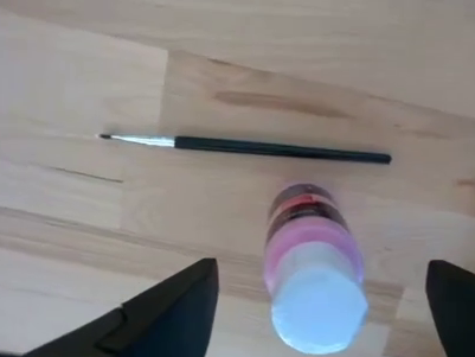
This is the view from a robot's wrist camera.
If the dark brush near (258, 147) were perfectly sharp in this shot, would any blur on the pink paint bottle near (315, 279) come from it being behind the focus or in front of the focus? In front of the focus
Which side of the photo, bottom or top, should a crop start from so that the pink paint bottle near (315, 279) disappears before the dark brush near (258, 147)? Bottom
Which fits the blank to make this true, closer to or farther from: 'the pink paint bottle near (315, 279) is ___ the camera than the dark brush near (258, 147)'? Closer to
